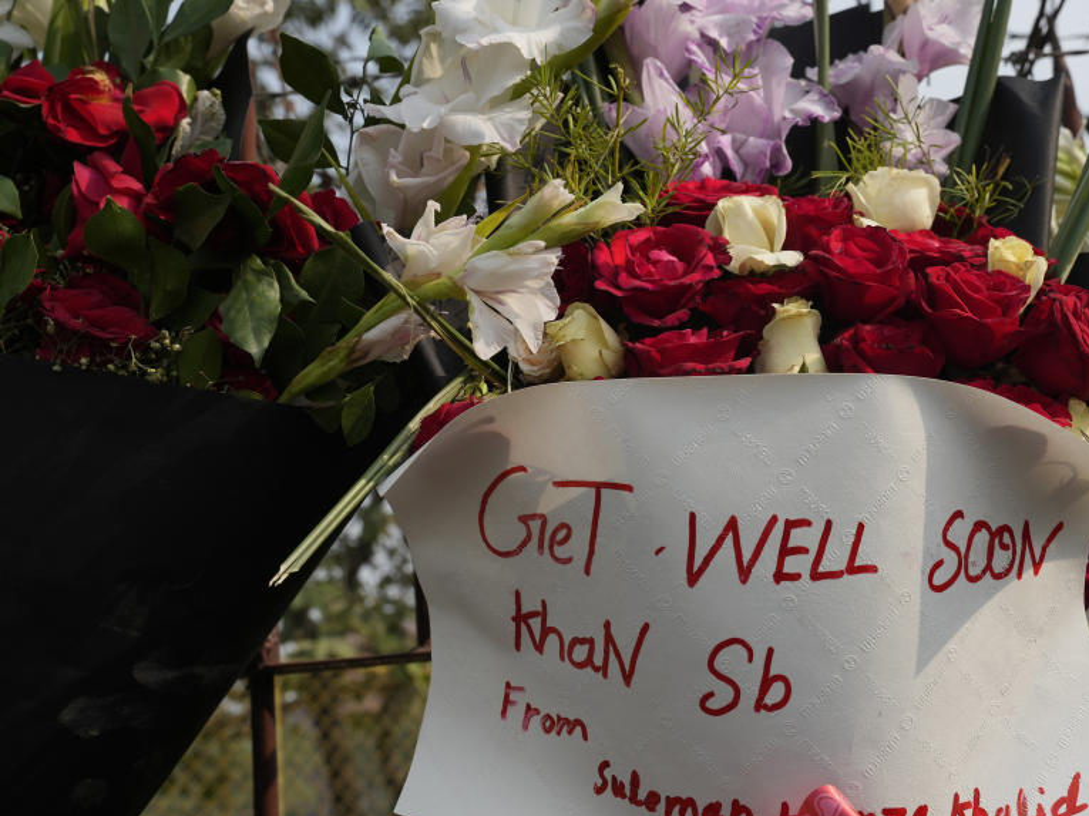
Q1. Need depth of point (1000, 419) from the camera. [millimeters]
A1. about 833 millimeters

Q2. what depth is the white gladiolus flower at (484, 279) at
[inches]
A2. about 32.9 inches

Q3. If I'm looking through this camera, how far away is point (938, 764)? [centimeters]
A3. about 82.0 centimeters

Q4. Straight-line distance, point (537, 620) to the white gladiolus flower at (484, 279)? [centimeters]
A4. about 14.7 centimeters

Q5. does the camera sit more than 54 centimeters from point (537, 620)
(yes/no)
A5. yes

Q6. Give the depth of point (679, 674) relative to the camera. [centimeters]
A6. about 81.8 centimeters

